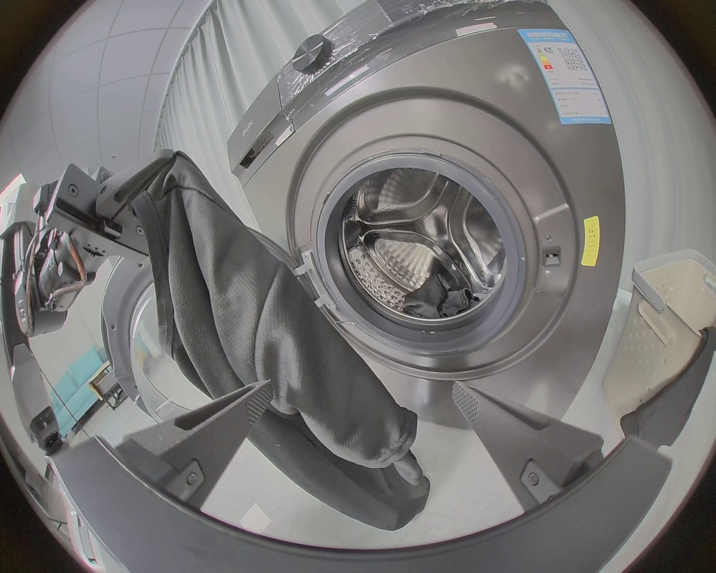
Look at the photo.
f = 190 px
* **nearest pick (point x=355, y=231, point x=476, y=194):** point x=476, y=194
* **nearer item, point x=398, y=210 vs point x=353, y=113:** point x=353, y=113
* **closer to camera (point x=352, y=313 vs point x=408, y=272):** point x=352, y=313
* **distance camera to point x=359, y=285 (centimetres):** 42.7
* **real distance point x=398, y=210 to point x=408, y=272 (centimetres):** 20.2
